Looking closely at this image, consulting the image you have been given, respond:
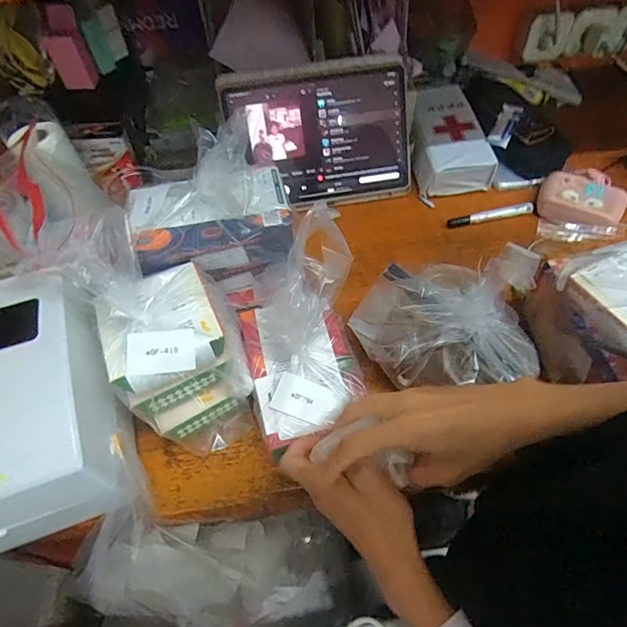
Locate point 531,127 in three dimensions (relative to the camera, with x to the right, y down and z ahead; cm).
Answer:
(35.9, -30.8, 70.4)

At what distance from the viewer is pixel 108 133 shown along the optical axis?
61.5 centimetres

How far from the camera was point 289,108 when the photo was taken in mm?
654

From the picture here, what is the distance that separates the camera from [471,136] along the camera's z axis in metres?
0.703

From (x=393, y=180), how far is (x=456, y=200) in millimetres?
112

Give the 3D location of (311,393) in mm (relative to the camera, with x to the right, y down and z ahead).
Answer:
(-2, 84, 449)

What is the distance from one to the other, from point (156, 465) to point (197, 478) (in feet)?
0.168

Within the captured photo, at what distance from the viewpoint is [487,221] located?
0.666 meters

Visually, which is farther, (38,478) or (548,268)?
(548,268)

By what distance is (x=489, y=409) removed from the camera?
0.301 m

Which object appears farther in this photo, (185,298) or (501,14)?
(501,14)

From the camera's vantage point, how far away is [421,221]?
0.681m

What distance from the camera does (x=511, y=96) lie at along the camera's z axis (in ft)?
2.685

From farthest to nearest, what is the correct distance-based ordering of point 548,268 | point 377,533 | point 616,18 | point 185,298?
point 616,18
point 548,268
point 185,298
point 377,533

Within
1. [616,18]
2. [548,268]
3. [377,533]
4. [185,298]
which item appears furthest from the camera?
[616,18]

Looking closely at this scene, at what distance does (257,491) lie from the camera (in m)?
0.460

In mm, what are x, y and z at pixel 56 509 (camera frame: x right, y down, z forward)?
(-230, 175, 380)

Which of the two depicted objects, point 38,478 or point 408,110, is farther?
point 408,110

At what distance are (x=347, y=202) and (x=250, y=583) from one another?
0.555 metres

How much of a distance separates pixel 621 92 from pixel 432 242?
61.7 centimetres

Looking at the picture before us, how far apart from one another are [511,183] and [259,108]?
431mm

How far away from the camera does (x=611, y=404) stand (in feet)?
0.964

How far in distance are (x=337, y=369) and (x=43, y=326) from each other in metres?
0.287
